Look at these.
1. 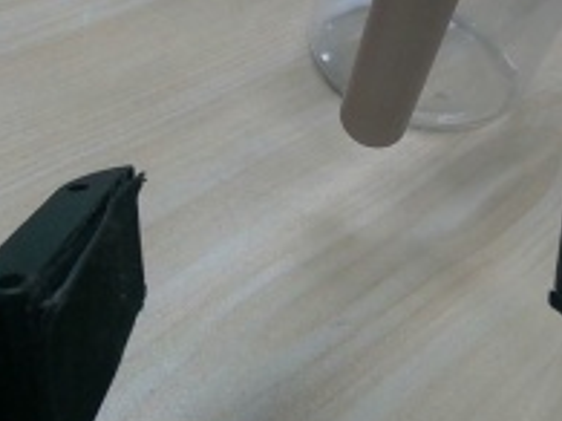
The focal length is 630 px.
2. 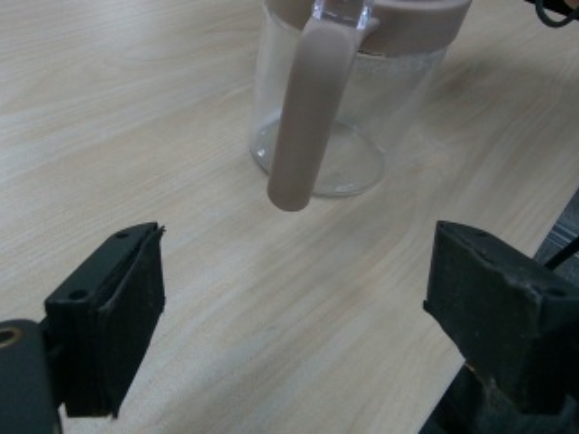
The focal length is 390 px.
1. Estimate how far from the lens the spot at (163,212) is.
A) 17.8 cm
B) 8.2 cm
A
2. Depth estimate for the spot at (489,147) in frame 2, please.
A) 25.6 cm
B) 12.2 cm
A
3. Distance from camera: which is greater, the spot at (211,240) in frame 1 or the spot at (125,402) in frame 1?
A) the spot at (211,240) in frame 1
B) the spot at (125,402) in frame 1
A
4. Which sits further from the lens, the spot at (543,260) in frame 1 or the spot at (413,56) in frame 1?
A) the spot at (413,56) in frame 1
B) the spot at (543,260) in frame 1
B
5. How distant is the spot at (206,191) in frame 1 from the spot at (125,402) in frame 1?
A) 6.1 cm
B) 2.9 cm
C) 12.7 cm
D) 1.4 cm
A
